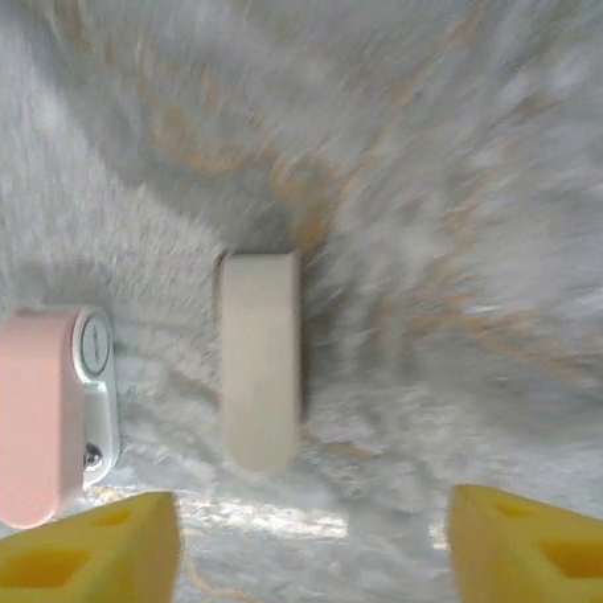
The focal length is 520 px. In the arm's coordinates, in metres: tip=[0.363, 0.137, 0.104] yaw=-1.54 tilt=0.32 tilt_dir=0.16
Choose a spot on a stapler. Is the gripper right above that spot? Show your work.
Stapler: at (53, 417)
Spot straight below the gripper: (323, 385)
Gap right in the picture ≈ -0.079 m
Gap up in the picture ≈ 0.000 m
Picture right, in the arm's axes = (cos(yaw), sin(yaw)) = (cos(-1.54), sin(-1.54)) = (0.031, -1.000)
Picture up, in the arm's axes = (-sin(yaw), cos(yaw)) = (1.000, 0.031)
Move = gap right × picture right + gap up × picture up = -0.079 × (0.031, -1.000) + 0.000 × (1.000, 0.031) = (-0.002, 0.079) m
Target = tip + move = (0.363, 0.137) + (-0.002, 0.079) = (0.361, 0.216) m
Length of the move = √((-0.002)² + 0.079²) = 0.079 m
Lined up (within 0.02 m)? 0.079 ≥ 0.02, so no
